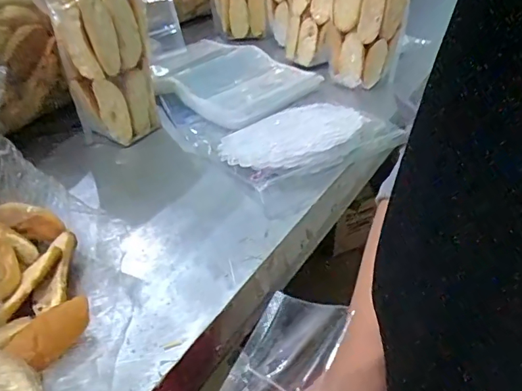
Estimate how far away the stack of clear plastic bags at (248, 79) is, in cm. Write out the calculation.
Endpoints: (152, 66), (323, 80)
Physical span ≈ 29.2 cm
Span in the image = sqrt((323 - 152)^2 + (80 - 66)^2) = 172 px
Focal length ≈ 460 px
Depth = focal length * physical span / span in the image = 460 * 29.2 / 172 = 78.1 cm
